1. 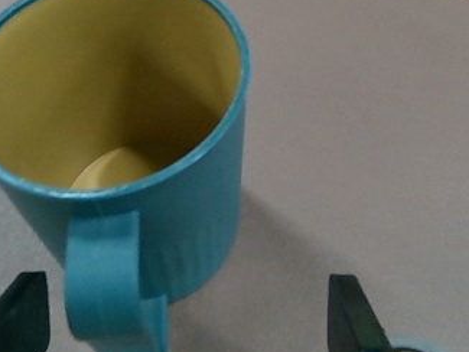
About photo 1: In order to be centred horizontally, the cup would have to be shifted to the right.
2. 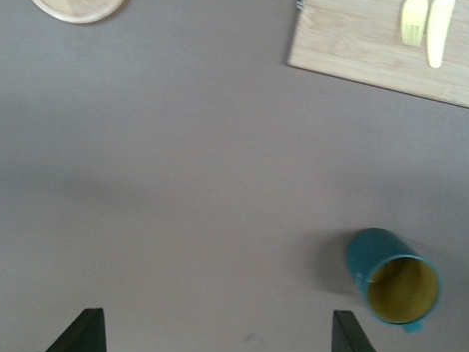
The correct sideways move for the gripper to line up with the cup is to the right.
